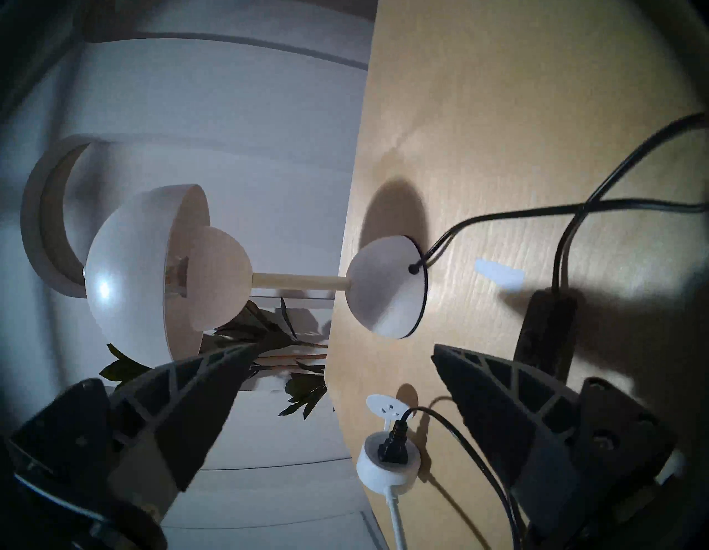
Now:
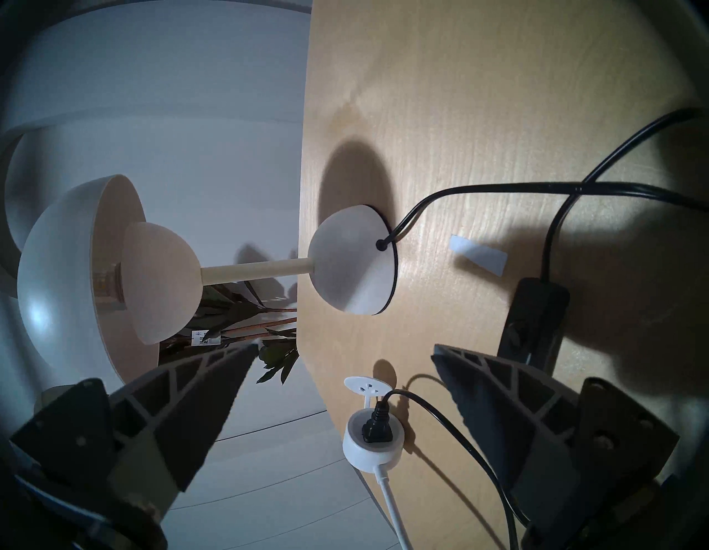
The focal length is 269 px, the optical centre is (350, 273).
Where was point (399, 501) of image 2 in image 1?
[407, 535]
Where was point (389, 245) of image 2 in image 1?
[420, 269]
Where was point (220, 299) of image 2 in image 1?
[257, 325]
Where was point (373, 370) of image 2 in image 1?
[396, 395]
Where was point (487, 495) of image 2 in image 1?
[495, 525]
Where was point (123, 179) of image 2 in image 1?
[198, 188]
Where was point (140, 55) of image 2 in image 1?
[210, 92]
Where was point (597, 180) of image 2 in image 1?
[601, 198]
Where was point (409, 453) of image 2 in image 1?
[423, 481]
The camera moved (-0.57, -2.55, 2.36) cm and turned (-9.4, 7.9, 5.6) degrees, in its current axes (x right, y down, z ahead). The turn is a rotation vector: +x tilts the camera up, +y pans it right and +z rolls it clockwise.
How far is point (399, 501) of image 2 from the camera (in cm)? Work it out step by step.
Same point in image 1: (407, 535)
Lens distortion: too large to triangulate
Depth by eye ≈ 28.2 cm
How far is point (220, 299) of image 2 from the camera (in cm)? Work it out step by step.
Same point in image 1: (257, 325)
Lens distortion: small
With the camera's turn undone = (257, 325) rotated by (9.4, -7.9, -5.6) degrees = (219, 293)
Disparity in y = 293 - 299 = -6 px, too small to triangulate
Depth by eye ≈ 129.2 cm
